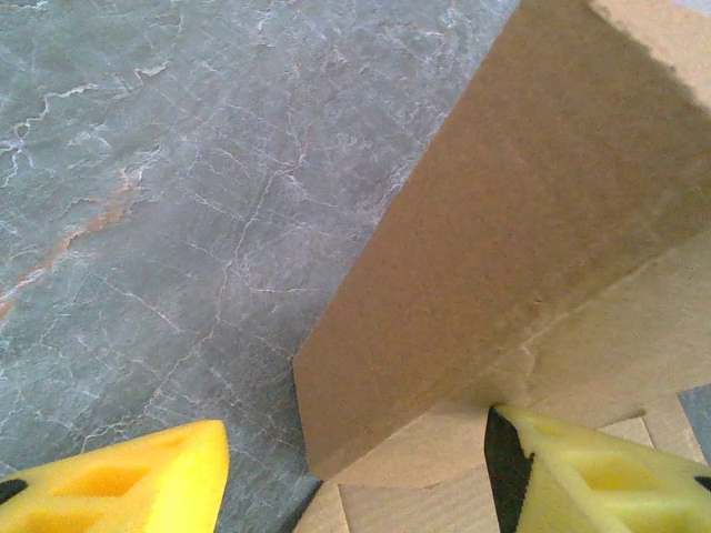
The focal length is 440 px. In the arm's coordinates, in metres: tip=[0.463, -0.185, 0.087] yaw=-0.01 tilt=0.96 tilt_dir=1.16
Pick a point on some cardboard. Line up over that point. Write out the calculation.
Cardboard: pixel (534, 269)
Spot straight below the gripper: (260, 438)
Error right in the picture ≈ 0.006 m
Error up in the picture ≈ 0.021 m
Picture right, in the arm's axes = (cos(yaw), sin(yaw)) = (cos(-0.01), sin(-0.01)) = (1.000, -0.010)
Picture up, in the arm's axes = (-sin(yaw), cos(yaw)) = (0.010, 1.000)
Move = error right * picture right + error up * picture up = 0.006 * (1.000, -0.010) + 0.021 * (0.010, 1.000) = (0.006, 0.021) m
Goal = tip + move = (0.463, -0.185) + (0.006, 0.021) = (0.469, -0.164) m
Distance to move = sqrt(0.006^2 + 0.021^2) = 0.022 m
Lined up to begin with (within 0.02 m)? 0.022 >= 0.02, so no
